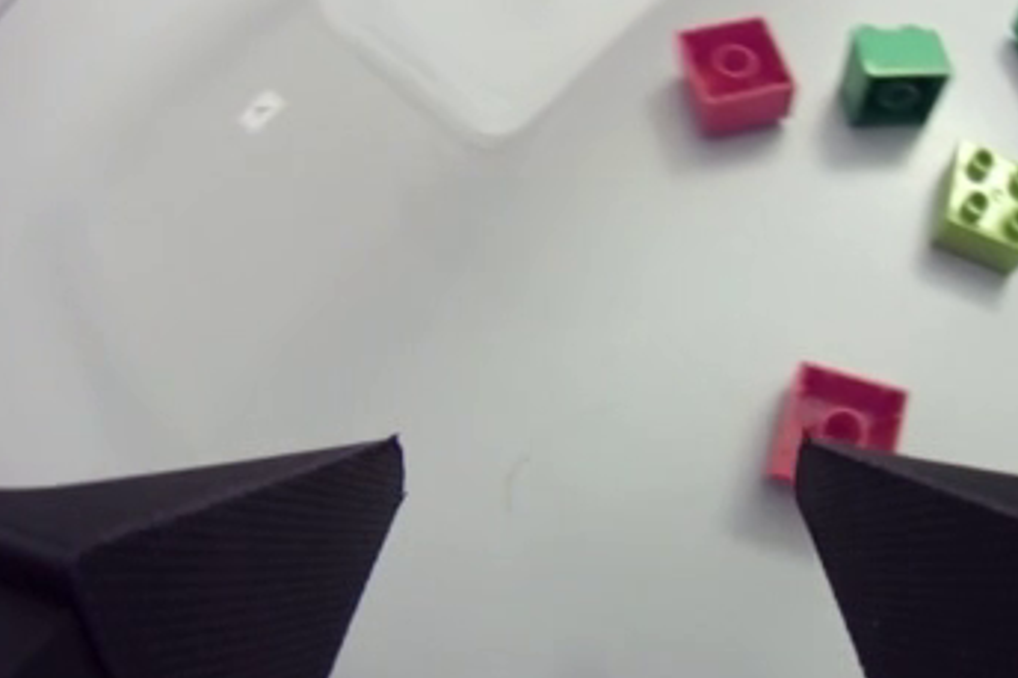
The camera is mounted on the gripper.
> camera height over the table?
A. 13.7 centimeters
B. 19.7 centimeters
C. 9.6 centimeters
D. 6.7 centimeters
B. 19.7 centimeters
